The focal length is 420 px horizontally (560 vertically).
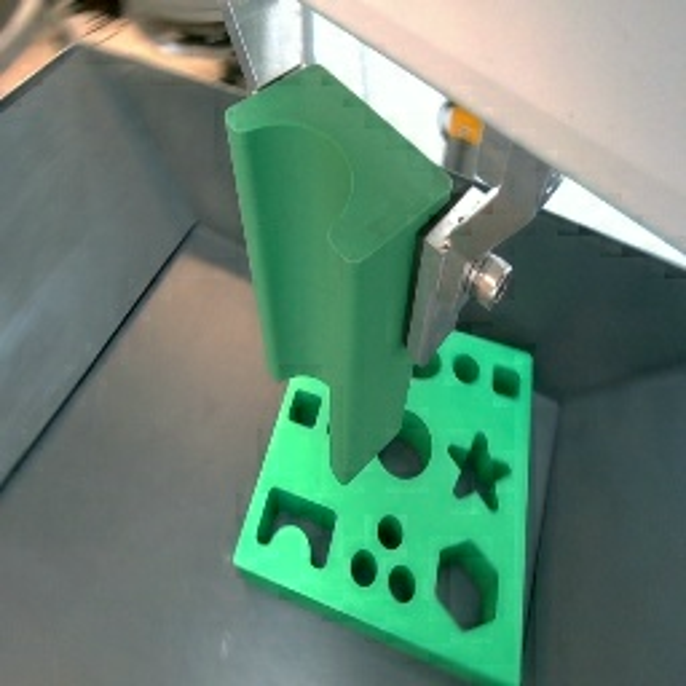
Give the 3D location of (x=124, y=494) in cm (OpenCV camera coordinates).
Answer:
(-21.2, 11.5, 41.9)

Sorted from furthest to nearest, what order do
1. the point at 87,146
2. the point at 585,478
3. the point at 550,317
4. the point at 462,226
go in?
the point at 87,146 → the point at 550,317 → the point at 585,478 → the point at 462,226

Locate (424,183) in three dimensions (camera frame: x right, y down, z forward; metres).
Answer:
(0.024, -0.031, 0.110)

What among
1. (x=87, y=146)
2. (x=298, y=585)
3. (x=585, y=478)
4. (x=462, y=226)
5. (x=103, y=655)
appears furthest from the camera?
(x=87, y=146)

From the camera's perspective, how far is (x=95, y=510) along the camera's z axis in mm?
412

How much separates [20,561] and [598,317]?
1.889 ft

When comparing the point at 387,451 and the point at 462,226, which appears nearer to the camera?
the point at 462,226

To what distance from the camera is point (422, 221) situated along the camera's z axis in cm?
10.8

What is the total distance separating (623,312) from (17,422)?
0.604 metres

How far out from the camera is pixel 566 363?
1.420ft

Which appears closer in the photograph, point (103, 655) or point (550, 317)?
point (103, 655)

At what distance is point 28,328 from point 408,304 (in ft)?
1.560

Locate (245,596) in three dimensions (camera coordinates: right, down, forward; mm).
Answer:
(-82, 172, 377)

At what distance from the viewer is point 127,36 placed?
81.8cm

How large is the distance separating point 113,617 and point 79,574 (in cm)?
4.9

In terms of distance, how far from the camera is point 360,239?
4.11 inches

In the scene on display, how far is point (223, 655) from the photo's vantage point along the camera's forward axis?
1.170ft

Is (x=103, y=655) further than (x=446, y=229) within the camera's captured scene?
Yes

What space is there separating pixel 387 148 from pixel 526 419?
1.110 feet

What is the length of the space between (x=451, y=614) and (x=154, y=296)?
1.423 feet

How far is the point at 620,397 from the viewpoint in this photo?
0.407 m

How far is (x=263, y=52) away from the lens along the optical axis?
12.9 cm

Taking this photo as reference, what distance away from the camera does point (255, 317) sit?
0.514 m
